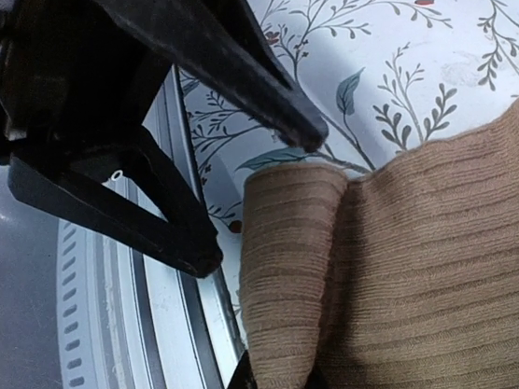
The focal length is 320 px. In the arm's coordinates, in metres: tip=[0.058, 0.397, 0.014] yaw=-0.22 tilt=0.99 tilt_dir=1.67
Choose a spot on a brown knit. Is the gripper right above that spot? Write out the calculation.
Brown knit: pixel (416, 275)
Where the gripper would land: (285, 360)
Gap right in the image ≈ 0.045 m
Gap up in the image ≈ 0.022 m
Image right, in the arm's axes = (cos(yaw), sin(yaw)) = (cos(-0.22), sin(-0.22)) = (0.976, -0.218)
Image up, in the arm's axes = (-sin(yaw), cos(yaw)) = (0.218, 0.976)
Move = gap right × image right + gap up × image up = 0.045 × (0.976, -0.218) + 0.022 × (0.218, 0.976) = (0.049, 0.012) m
Goal = tip + move = (0.058, 0.397) + (0.049, 0.012) = (0.107, 0.409) m
Distance to move = √(0.049² + 0.012²) = 0.050 m
Lined up (within 0.02 m)? 0.050 ≥ 0.02, so no
